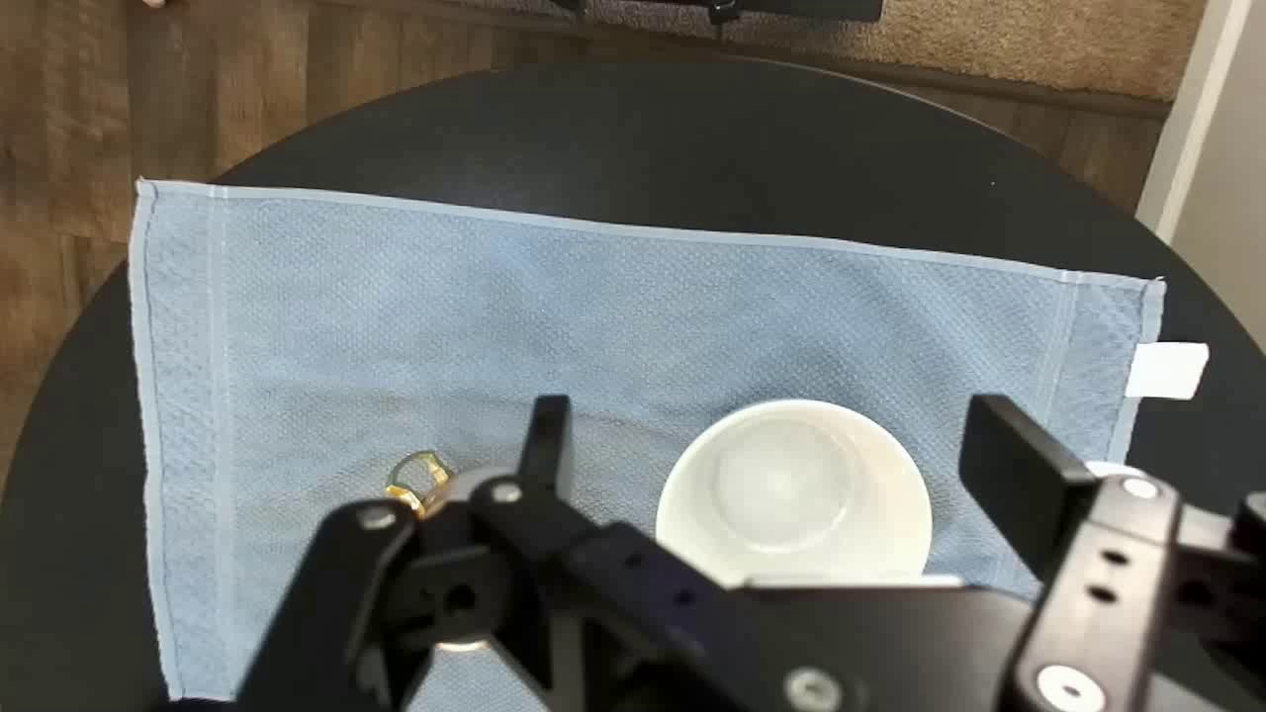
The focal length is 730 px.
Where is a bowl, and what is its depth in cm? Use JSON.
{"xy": [791, 485], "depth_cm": 48.2}
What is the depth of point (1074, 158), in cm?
114.8
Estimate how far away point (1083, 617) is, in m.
0.080
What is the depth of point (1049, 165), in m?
0.438
